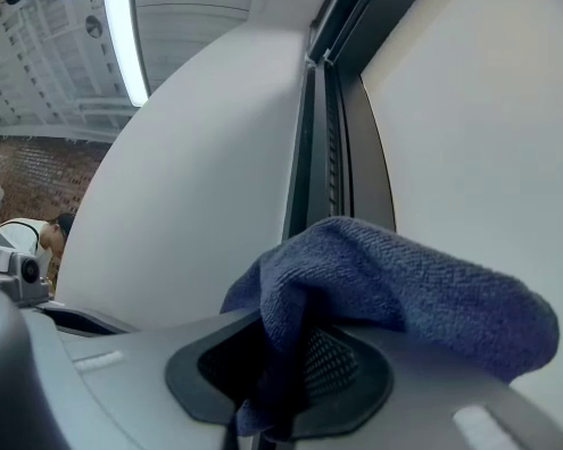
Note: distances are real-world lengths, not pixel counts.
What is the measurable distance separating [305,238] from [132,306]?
0.704ft

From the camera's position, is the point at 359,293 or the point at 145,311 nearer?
the point at 359,293

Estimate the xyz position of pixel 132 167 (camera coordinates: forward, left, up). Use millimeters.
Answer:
(189, 204, 79)

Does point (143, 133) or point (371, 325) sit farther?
point (143, 133)

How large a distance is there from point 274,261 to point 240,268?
0.116 m

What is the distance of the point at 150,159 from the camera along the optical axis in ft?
0.650

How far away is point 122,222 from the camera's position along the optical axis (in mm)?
171

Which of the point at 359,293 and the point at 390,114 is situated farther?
the point at 390,114

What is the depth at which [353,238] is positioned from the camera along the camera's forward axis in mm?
75

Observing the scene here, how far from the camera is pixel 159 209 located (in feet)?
0.611

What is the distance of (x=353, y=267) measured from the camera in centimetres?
7.4

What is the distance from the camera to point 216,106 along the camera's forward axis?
0.254 m

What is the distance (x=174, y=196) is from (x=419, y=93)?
30.9 centimetres

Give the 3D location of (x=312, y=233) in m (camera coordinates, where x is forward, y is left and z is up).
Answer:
(0.084, -0.015, -0.004)

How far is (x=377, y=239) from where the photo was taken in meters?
0.070

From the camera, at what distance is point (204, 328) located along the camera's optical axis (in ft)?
0.217

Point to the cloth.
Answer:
(410,285)

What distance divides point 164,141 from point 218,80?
0.606ft
